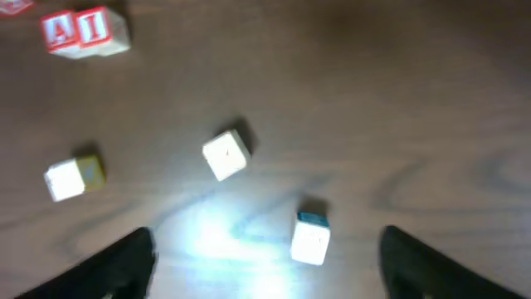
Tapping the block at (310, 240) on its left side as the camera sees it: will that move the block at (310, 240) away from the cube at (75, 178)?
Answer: yes
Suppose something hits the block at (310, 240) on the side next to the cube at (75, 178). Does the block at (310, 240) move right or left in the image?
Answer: right
